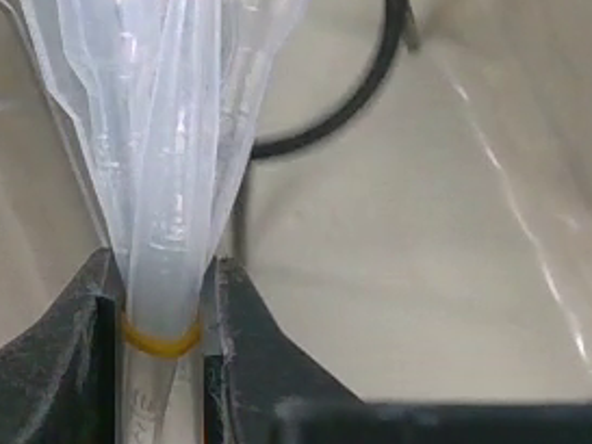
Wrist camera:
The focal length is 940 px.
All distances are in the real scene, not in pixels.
If I drew a straight line from pixel column 577, row 3 to pixel column 7, row 50, how long would it be?
0.208 meters

Distance from pixel column 76, row 232 to pixel column 523, row 159?
0.169 meters

is pixel column 577, row 3 nearer to camera compared to pixel column 92, row 299
True or false?
false

